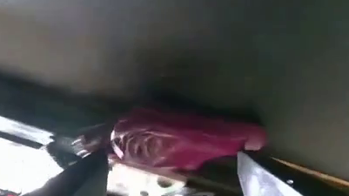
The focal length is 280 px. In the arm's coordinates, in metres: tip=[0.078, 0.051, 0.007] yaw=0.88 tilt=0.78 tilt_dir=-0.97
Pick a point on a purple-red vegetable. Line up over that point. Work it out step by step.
Purple-red vegetable: pixel (182, 143)
Going straight down, the gripper lands at: (175, 160)
Gap right in the picture ~ 0.001 m
Gap up in the picture ~ 0.010 m
Picture right, in the arm's axes = (cos(yaw), sin(yaw)) = (cos(0.88), sin(0.88)) = (0.637, 0.771)
Picture up, in the arm's axes = (-sin(yaw), cos(yaw)) = (-0.771, 0.637)
Move = gap right * picture right + gap up * picture up = 0.001 * (0.637, 0.771) + 0.010 * (-0.771, 0.637) = (-0.007, 0.007) m
Goal = tip + move = (0.078, 0.051) + (-0.007, 0.007) = (0.071, 0.058) m
Distance to move = sqrt((-0.007)**2 + 0.007**2) = 0.010 m
Lined up before moving (within 0.02 m)? 0.010 < 0.02, so yes
